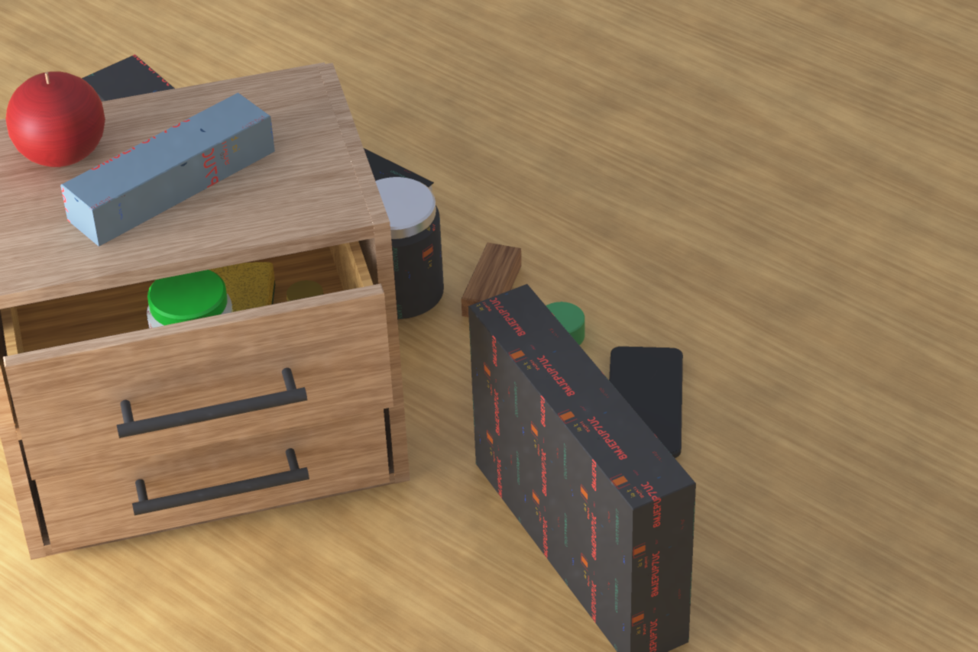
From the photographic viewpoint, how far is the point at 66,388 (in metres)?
1.796

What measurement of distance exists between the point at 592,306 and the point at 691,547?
0.444 meters

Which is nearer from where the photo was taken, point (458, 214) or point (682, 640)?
point (682, 640)

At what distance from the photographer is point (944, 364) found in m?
2.150

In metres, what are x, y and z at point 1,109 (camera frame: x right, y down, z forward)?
(-0.530, -0.235, 2.487)

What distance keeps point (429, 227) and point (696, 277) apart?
27.9 centimetres

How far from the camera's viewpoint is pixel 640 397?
2.118m

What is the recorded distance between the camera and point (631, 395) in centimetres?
212.1

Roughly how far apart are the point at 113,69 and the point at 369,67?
40.4 centimetres

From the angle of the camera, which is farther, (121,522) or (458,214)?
(458,214)

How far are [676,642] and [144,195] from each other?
22.51 inches

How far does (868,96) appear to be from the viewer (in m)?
2.458

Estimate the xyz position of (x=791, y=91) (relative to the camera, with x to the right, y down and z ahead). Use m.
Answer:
(0.327, -0.253, 2.469)

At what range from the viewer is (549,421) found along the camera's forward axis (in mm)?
1860

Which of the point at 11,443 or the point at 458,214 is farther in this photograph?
the point at 458,214

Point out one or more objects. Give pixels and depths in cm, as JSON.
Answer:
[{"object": "box", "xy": [582, 473], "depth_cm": 183.4}, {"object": "phone", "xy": [652, 388], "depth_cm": 212.6}]

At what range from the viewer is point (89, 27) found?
8.519 ft

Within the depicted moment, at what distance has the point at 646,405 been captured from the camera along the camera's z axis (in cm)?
211.0
